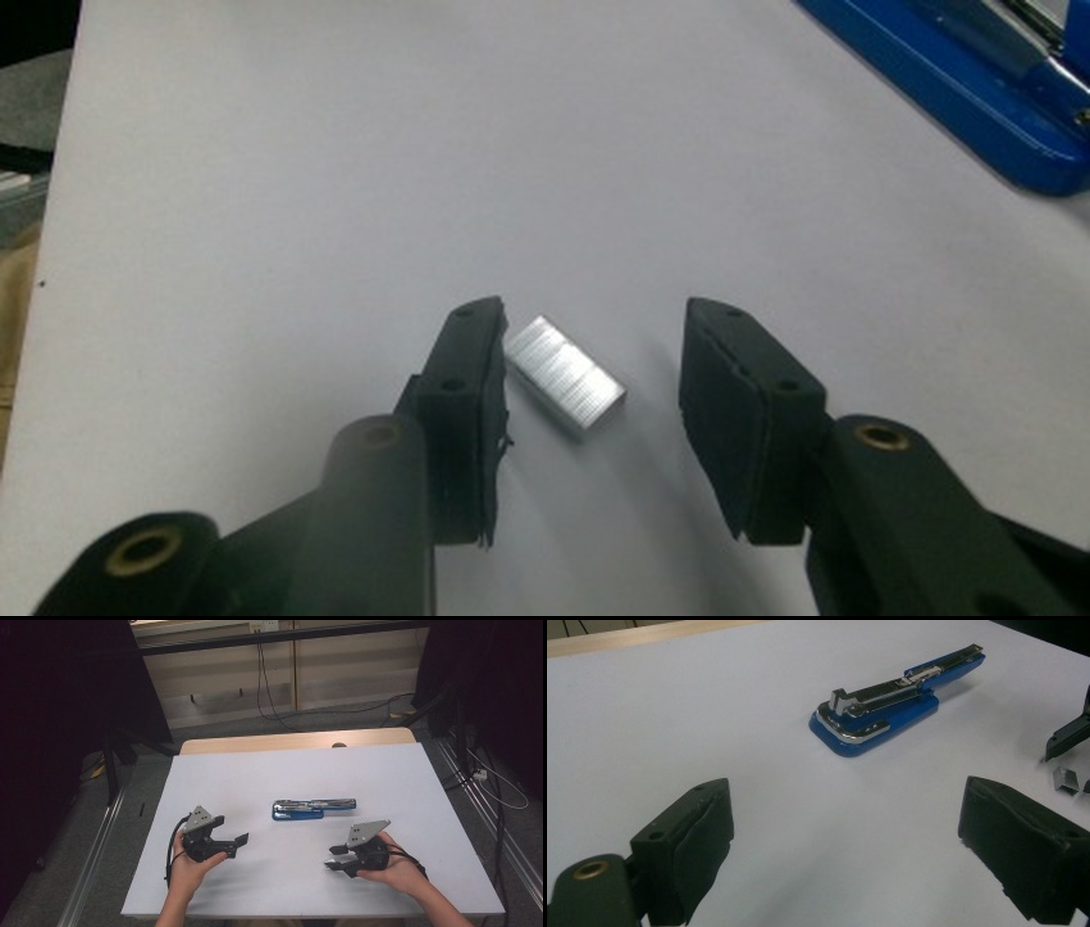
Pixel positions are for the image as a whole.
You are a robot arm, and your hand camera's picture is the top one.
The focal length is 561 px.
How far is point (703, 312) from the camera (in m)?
0.09
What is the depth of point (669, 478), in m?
0.11
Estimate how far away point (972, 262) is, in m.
0.13
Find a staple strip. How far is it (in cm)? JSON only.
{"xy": [563, 372], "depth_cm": 11.4}
